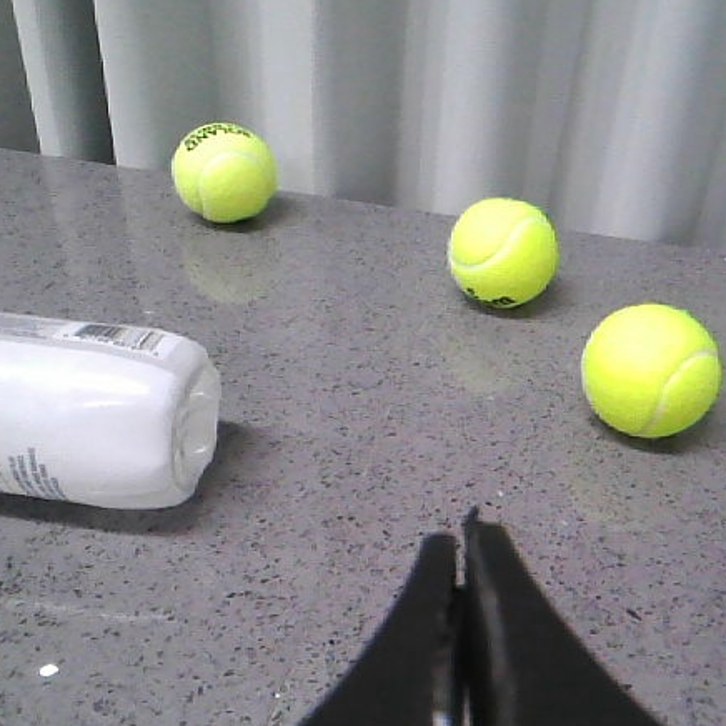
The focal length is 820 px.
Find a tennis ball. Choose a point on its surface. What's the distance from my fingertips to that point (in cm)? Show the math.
Where the fingertips would meet: at (472, 590), depth: about 11.7 cm
Tennis ball: at (650, 360), depth: about 38.4 cm
Forward = object depth - fingertip depth = 38.4 - 11.7 = 26.7 cm
Right of the fingertips: about 9.0 cm
Down from the fingertips: about -3.4 cm
Total distance = sqrt(forward^2 + right^2 + down^2) = sqrt(26.7^2 + 9.0^2 + (-3.4)^2) = 28.4 cm
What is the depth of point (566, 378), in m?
0.455
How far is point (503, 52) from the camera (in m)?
0.566
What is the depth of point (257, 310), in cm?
48.6
